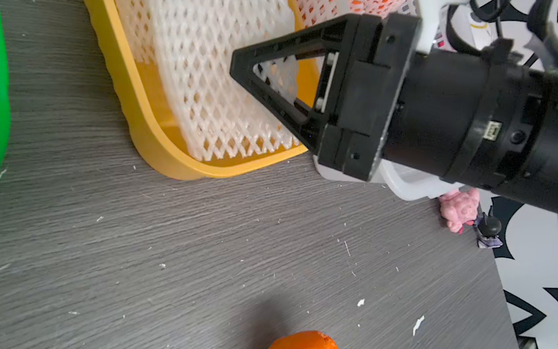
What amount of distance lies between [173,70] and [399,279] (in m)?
0.352

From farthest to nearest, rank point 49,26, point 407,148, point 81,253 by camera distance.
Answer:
point 49,26 → point 81,253 → point 407,148

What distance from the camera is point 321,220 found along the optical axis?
0.353 metres

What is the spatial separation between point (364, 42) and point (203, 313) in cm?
20.3

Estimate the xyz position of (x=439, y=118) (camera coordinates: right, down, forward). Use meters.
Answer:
(0.070, -0.022, 0.152)

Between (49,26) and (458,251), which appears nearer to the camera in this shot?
(49,26)

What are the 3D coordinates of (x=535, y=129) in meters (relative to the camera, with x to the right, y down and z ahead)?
(0.104, -0.016, 0.144)

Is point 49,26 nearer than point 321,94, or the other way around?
point 321,94

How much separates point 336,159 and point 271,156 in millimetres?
88

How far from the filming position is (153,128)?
186 mm

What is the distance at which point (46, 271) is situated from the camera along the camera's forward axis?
0.189 m

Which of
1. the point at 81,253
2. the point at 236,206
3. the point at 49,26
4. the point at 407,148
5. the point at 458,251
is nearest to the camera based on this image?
the point at 407,148

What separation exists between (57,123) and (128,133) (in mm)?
45

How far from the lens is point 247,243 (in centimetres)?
28.5

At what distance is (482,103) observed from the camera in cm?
14.6

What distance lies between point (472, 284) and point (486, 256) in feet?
0.267

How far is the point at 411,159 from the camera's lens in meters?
0.166

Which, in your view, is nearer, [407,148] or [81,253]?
[407,148]

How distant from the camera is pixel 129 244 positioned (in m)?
0.223

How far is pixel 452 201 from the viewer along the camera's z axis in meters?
0.501

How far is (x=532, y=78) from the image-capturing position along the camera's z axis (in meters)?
0.148

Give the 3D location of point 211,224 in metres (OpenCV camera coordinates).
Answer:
(-0.056, 0.038, 0.268)

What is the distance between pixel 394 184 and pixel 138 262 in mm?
196
